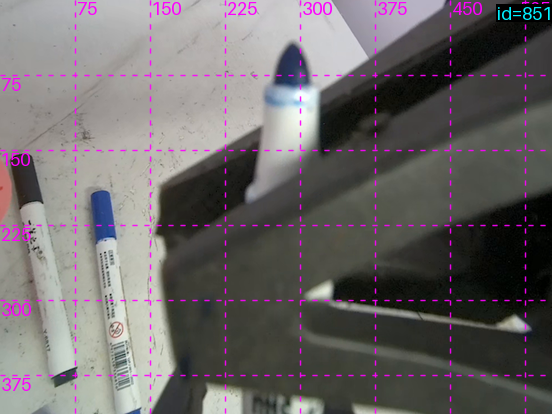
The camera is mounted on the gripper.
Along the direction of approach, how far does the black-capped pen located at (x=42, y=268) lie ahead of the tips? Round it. 11 cm
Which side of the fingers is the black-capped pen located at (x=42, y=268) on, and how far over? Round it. Left 13 cm
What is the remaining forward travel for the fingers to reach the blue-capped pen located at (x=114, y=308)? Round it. 11 cm
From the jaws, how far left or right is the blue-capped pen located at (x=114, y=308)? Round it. Left 9 cm
